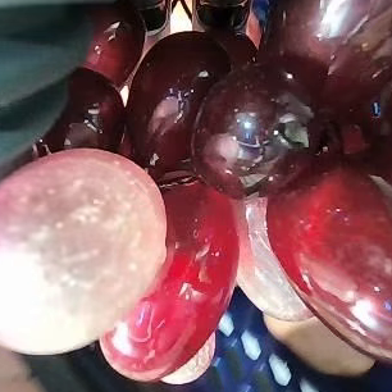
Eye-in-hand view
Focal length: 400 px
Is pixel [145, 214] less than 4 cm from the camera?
No.
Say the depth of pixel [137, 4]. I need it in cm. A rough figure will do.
Roughly 10 cm from the viewpoint.
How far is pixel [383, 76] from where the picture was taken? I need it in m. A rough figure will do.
It's roughly 0.07 m from the lens.
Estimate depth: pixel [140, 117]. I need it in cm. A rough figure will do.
I'd say 8 cm.
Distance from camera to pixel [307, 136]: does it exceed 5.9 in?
No.
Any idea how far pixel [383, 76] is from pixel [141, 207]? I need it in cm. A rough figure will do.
I'd say 4 cm.
